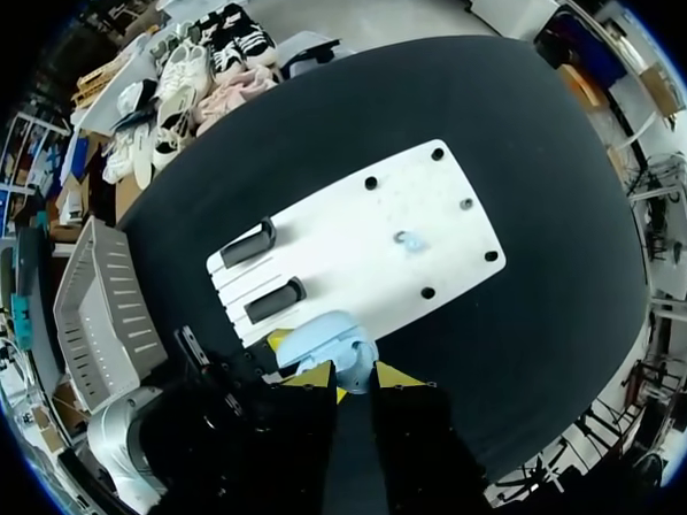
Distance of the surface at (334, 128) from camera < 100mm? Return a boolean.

false

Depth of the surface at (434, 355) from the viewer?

231mm

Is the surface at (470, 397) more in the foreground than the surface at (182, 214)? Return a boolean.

true

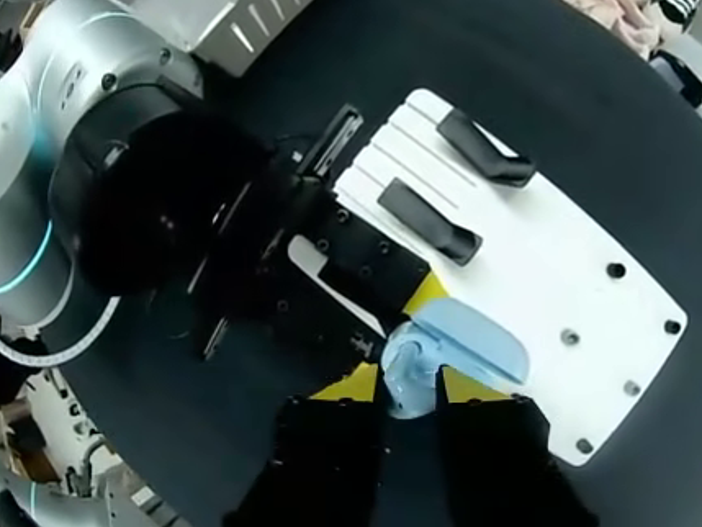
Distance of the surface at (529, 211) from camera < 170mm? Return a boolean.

false

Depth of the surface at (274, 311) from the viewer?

144mm

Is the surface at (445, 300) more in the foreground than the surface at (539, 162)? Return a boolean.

true

